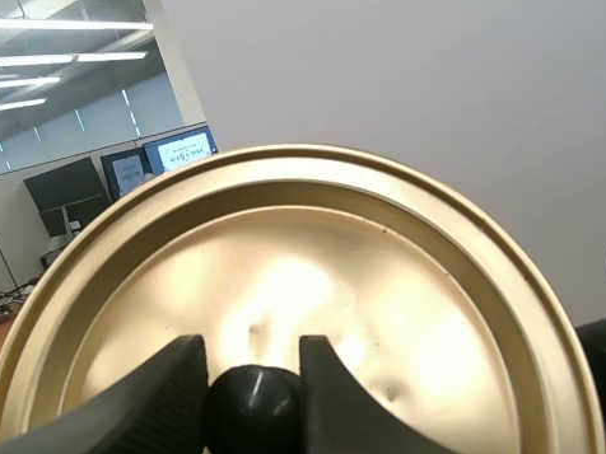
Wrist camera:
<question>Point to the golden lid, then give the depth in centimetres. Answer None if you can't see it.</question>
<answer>x=400, y=309, 14.3 cm</answer>
